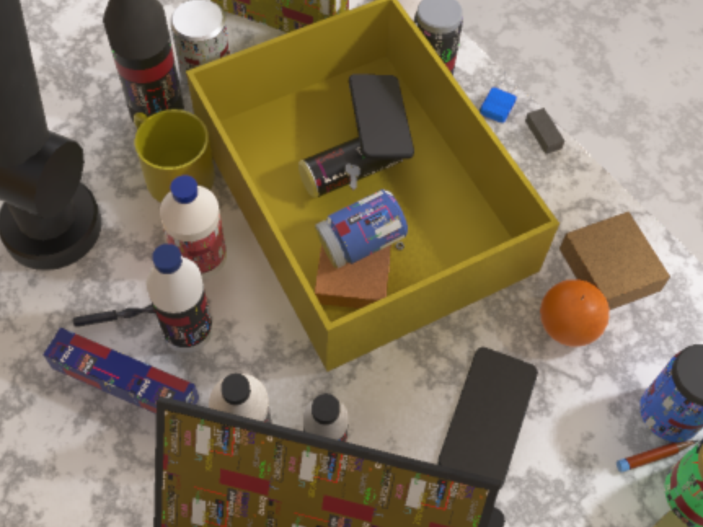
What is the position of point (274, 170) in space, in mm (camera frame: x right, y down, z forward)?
(-102, -124, 1272)

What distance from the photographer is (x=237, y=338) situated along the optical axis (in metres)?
1.16

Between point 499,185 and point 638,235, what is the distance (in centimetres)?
18.1

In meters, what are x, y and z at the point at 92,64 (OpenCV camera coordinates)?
(-0.372, -0.285, 1.353)

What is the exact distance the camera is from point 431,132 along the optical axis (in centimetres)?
130.7

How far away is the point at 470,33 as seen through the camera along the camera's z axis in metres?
2.49

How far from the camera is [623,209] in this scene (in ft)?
4.13

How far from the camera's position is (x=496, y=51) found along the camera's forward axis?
2467 millimetres

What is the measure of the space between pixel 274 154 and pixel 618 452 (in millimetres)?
573

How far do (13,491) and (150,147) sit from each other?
1.494 feet

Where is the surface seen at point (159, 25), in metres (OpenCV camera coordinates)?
(-0.234, -0.289, 1.144)

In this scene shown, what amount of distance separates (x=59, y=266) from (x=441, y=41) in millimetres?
570

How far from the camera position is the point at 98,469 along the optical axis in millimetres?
1081

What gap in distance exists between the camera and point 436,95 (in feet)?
4.14

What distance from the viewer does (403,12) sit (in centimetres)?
125.5

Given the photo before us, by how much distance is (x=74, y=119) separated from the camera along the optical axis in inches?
51.43
